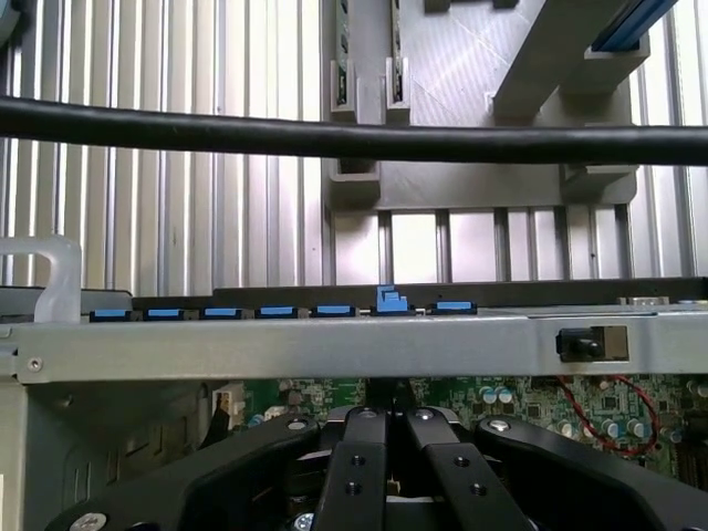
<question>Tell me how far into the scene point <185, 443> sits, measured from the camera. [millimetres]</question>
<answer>242 mm from the camera.</answer>
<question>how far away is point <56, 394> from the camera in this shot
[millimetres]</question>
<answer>Around 147 mm.</answer>
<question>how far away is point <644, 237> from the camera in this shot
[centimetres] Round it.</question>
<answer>Approximately 29 cm.</answer>
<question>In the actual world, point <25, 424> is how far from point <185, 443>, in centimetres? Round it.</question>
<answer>Estimated: 12 cm.</answer>
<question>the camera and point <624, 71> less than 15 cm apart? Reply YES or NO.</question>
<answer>NO.</answer>
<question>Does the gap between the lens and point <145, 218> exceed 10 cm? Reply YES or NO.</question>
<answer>YES.</answer>
